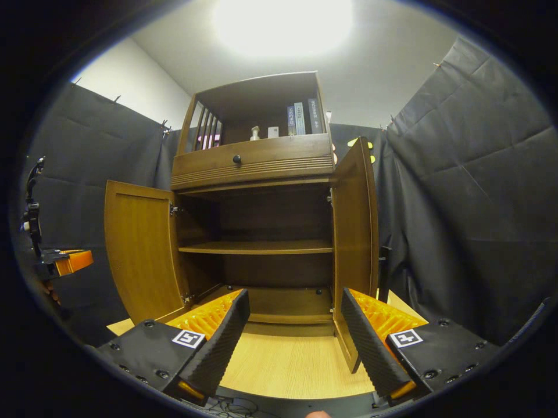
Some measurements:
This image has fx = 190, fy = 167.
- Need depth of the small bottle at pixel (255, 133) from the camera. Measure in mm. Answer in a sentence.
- The small bottle at pixel (255, 133) sits about 800 millimetres away.
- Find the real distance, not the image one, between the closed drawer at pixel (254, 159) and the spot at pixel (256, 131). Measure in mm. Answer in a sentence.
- I'd say 348 millimetres.
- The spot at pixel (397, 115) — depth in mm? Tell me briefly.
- Close to 1017 millimetres.
